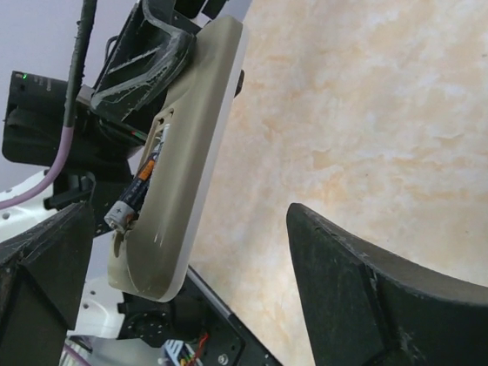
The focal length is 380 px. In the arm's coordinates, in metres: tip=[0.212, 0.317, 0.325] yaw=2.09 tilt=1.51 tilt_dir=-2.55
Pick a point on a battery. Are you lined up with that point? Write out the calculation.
Battery: pixel (119, 217)
Spot straight below the gripper: (187, 211)
Offset right in the picture ≈ -0.026 m
Offset up in the picture ≈ 0.001 m
Picture right, in the arm's axes = (cos(yaw), sin(yaw)) = (cos(2.09), sin(2.09)) = (-0.496, 0.868)
Picture up, in the arm's axes = (-sin(yaw), cos(yaw)) = (-0.868, -0.496)
Move = offset right * picture right + offset up * picture up = -0.026 * (-0.496, 0.868) + 0.001 * (-0.868, -0.496) = (0.012, -0.023) m
New position = tip + move = (0.212, 0.317) + (0.012, -0.023) = (0.224, 0.294) m
Length of the move = sqrt(0.012^2 + (-0.023)^2) = 0.026 m
Lined up (within 0.02 m)? 0.026 >= 0.02, so no
